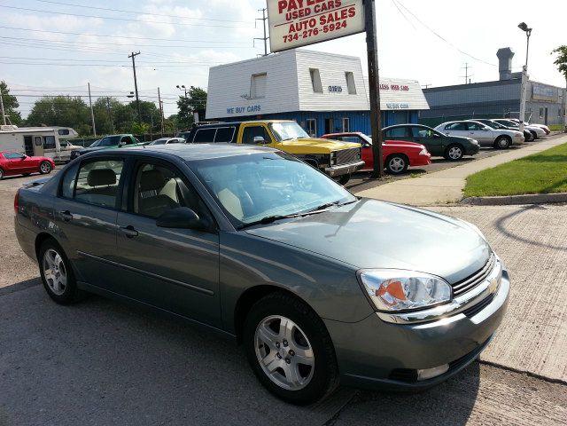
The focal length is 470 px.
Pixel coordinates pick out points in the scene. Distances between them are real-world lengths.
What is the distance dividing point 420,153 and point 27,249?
1253cm

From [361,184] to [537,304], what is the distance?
9.12 m

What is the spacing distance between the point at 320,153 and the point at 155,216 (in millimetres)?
8168

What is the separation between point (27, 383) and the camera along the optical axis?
11.0 feet

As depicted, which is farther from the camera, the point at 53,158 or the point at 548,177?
the point at 53,158

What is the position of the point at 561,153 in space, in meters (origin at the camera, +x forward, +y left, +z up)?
(17.41, -10.37, 2.23)

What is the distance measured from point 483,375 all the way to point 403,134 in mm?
15625

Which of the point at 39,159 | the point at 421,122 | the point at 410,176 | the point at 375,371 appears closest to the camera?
the point at 375,371

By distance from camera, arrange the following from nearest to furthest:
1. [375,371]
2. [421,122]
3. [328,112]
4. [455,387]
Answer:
1. [375,371]
2. [455,387]
3. [328,112]
4. [421,122]

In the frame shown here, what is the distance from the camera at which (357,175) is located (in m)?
15.5

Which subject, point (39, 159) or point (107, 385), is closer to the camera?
point (107, 385)

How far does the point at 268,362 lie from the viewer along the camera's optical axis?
3.02m

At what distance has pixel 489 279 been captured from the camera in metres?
2.97

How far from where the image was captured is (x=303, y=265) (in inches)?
108

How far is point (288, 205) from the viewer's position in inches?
144

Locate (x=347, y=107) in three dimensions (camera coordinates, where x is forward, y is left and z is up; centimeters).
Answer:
(3091, -426, 696)

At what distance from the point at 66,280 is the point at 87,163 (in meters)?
1.17

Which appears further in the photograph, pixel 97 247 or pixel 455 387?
pixel 97 247

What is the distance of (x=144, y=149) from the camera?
4066 mm

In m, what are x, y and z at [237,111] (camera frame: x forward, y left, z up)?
(30.02, 2.94, 6.53)

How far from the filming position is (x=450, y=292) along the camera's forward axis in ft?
8.63

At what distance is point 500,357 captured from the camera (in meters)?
3.36

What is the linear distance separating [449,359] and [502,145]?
24.3 metres
